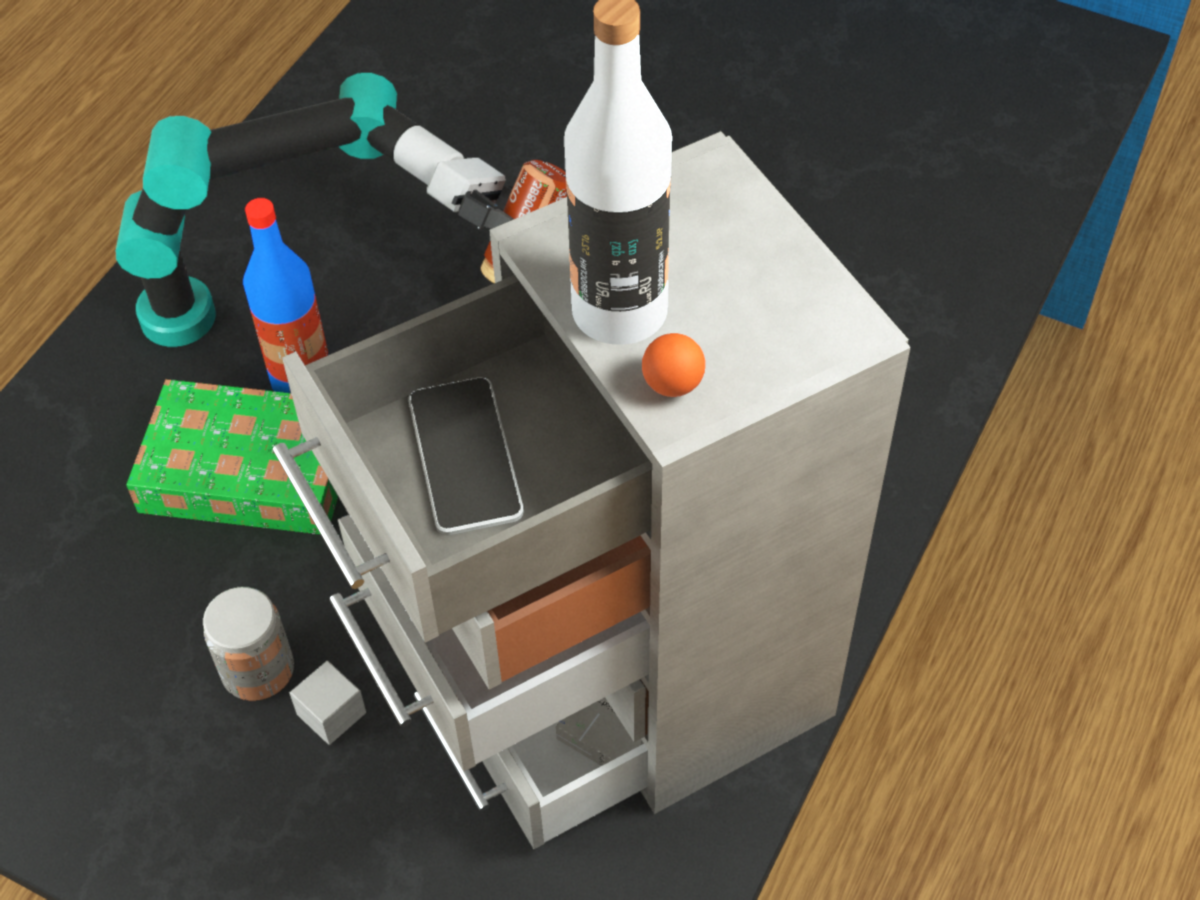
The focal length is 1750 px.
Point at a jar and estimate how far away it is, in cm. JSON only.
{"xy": [248, 643], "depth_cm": 179.9}
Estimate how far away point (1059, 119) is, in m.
2.391
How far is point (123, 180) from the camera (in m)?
3.258
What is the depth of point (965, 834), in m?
2.477
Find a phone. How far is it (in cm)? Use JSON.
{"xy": [465, 456], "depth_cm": 144.4}
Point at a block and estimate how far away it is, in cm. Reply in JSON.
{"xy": [328, 702], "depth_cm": 182.9}
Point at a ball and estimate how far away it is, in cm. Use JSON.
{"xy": [673, 364], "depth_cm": 130.1}
